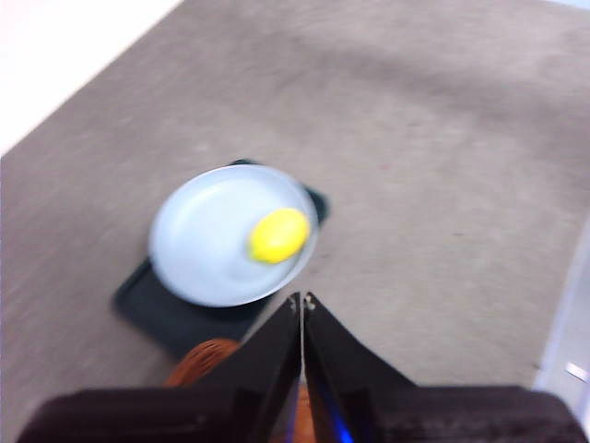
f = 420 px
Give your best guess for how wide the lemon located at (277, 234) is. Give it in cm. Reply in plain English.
A grasp on the lemon located at (277, 234) requires a jaw opening of about 5.6 centimetres.

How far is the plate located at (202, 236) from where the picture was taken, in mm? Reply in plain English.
From the viewpoint of this photo, the plate located at (202, 236) is 547 millimetres away.

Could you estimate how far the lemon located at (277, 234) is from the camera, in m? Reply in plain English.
From the viewpoint of this photo, the lemon located at (277, 234) is 0.483 metres away.

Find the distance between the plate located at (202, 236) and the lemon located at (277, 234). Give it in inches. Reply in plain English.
As the crow flies, the plate located at (202, 236) to the lemon located at (277, 234) is 4.8 inches.

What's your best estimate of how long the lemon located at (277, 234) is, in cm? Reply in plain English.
From one end to the other, the lemon located at (277, 234) is roughly 8.5 centimetres.

